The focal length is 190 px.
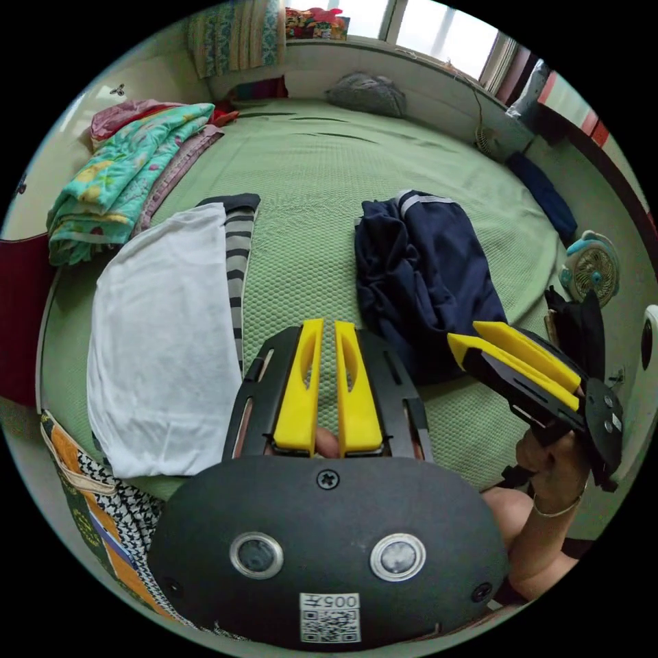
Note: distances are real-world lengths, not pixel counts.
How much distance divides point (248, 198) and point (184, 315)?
0.231 m

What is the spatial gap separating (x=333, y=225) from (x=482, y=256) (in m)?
0.306

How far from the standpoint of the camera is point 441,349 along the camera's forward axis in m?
0.239

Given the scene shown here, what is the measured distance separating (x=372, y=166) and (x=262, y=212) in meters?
0.324

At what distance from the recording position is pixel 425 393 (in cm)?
25.1

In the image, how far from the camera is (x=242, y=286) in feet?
0.800

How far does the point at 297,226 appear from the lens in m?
0.291

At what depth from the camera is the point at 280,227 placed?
28.9 centimetres

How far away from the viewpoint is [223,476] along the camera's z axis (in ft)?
0.150

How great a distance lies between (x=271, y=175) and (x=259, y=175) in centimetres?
3.2

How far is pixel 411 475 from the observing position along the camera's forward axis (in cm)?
4.8

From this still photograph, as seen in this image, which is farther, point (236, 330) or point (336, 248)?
point (336, 248)

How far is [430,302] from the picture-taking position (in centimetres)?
24.3

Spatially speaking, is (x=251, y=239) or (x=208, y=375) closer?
(x=208, y=375)

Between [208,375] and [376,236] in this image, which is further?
[376,236]

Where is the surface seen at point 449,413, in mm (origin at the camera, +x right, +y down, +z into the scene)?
(179, 121, 248)

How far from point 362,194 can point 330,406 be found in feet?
1.314

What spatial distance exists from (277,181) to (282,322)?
334 mm

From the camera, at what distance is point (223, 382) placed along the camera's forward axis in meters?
0.205

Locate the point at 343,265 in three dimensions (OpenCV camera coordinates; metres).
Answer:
(0.017, -0.104, 0.277)

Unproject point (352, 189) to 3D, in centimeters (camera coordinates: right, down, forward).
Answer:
(4.2, -30.7, 33.7)
